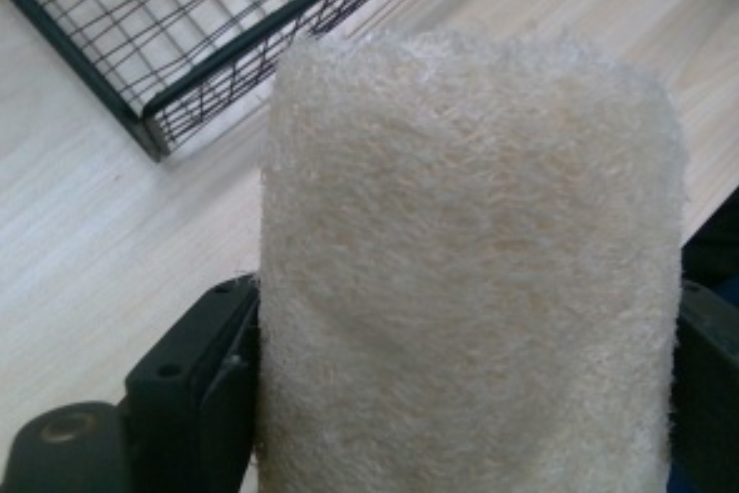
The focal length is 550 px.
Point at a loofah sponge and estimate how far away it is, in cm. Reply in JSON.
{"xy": [474, 173], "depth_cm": 6.4}
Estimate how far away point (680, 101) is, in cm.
30.6
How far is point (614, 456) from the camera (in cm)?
7.3
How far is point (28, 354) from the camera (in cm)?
20.7
